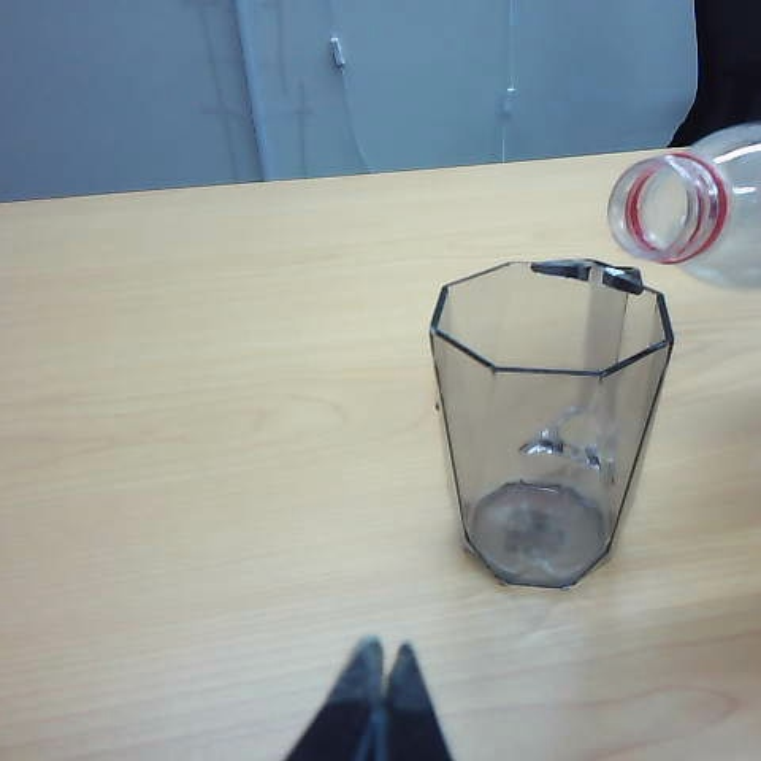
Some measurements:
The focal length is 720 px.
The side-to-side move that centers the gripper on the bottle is 90 mm to the right.
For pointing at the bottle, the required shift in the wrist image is up.
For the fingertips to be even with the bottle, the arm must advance 155 mm.
